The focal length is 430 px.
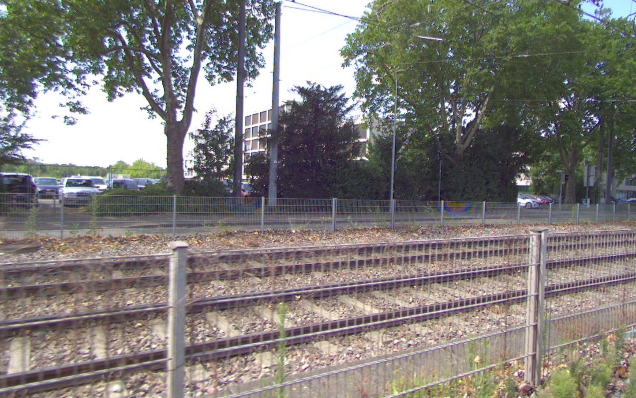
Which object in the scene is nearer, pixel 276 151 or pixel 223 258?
pixel 223 258

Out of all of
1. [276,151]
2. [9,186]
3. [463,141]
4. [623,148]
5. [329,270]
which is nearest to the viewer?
[329,270]

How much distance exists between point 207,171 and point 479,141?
65.7 feet

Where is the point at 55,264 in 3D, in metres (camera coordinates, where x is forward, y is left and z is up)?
(8.00, 4.89, -1.18)

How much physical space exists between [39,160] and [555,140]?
40.6 meters

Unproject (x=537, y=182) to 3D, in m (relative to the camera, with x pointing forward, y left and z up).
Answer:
(66.34, -33.15, 2.36)

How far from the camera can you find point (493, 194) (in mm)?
33892

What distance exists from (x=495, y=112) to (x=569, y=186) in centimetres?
1084

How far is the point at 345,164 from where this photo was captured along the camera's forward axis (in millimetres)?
25968

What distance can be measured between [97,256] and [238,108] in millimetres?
15119

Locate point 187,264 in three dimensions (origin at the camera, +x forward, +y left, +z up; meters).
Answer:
(8.51, 2.58, -1.25)

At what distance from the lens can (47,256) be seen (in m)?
8.71

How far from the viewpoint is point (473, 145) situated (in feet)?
114

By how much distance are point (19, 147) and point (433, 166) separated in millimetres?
24814

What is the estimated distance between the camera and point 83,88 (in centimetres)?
1775

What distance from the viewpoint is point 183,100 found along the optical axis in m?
21.4

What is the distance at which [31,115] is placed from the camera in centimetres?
1763

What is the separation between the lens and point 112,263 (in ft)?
25.8

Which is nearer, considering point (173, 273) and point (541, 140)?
point (173, 273)

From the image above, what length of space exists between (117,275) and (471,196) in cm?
2931

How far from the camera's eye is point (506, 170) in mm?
35413

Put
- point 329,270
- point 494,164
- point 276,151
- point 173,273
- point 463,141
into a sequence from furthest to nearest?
1. point 494,164
2. point 463,141
3. point 276,151
4. point 329,270
5. point 173,273
